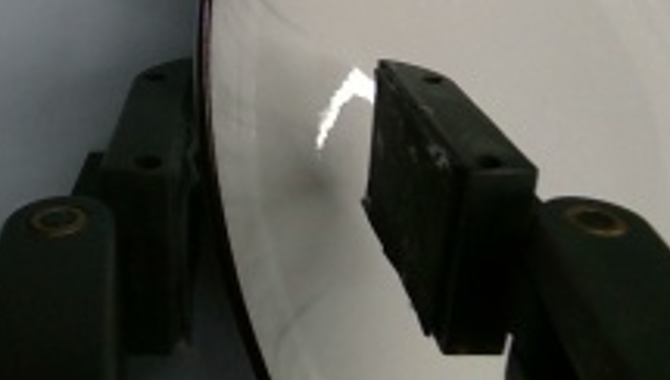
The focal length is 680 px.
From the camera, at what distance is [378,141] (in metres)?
0.101

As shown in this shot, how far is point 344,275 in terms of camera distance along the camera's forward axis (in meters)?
0.118

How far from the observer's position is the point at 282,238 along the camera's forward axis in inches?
4.35

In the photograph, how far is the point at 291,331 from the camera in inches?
4.25

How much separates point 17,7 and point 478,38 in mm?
94

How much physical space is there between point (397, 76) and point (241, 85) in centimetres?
2.6

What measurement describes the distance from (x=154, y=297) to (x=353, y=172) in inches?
2.17

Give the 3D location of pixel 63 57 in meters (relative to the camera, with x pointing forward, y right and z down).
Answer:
(0.102, -0.043, -0.021)

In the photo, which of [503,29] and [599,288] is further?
[503,29]

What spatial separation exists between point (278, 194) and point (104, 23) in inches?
1.60

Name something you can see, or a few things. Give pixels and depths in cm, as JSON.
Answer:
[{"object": "plate", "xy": [581, 26], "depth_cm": 16.6}]

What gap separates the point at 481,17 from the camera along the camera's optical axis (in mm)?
149

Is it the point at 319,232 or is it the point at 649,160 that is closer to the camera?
the point at 319,232

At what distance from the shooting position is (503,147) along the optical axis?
0.260 ft

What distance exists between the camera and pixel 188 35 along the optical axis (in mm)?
115

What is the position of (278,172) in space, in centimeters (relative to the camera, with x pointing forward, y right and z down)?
(11.2, -0.9, -0.3)

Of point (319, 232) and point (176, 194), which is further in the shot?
point (319, 232)

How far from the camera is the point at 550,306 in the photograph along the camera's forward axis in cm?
7.2
